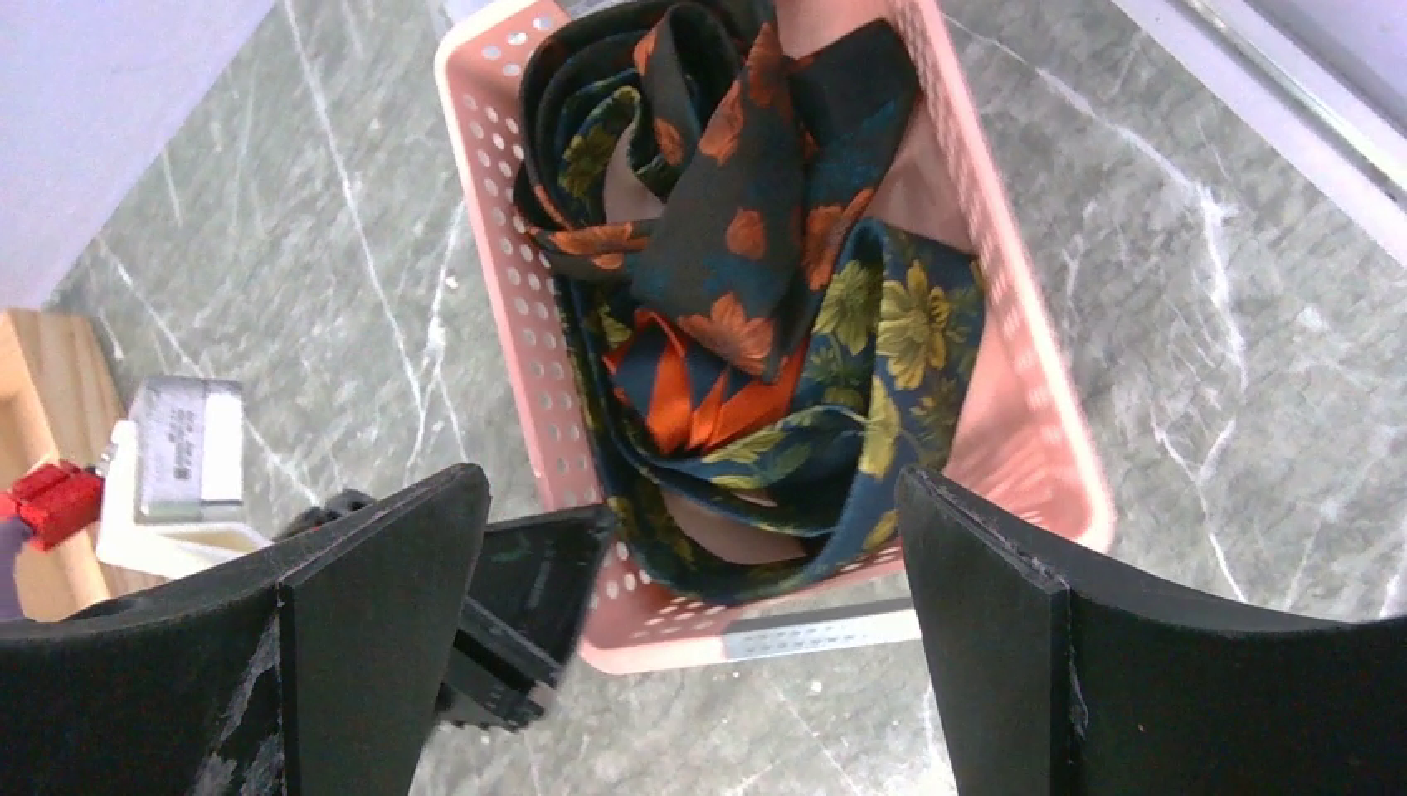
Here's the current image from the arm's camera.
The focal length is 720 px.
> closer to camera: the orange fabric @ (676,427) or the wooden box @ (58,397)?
I'd say the orange fabric.
